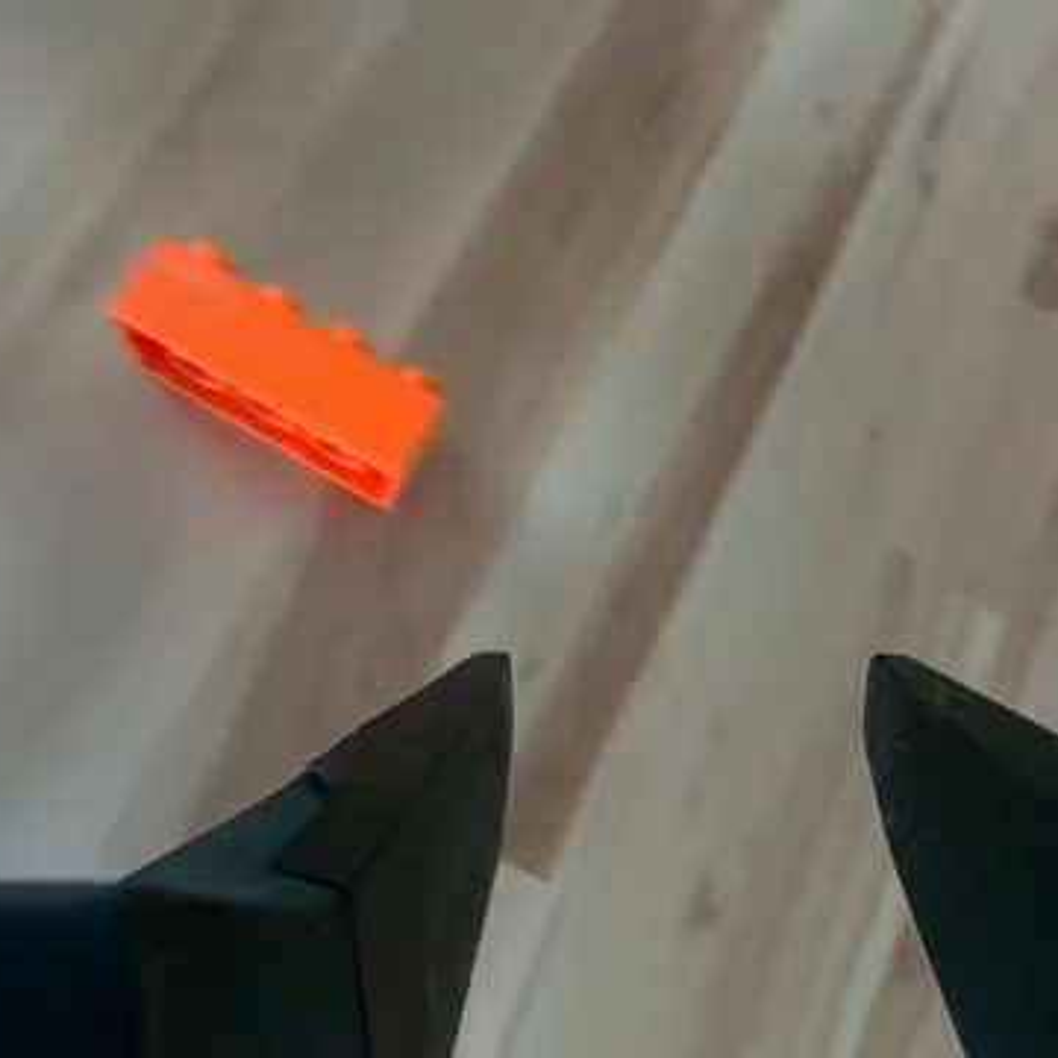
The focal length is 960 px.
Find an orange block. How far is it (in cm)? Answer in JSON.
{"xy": [274, 365], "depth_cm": 18.8}
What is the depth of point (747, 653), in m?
0.239
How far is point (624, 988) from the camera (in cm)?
21.8
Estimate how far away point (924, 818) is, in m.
0.092
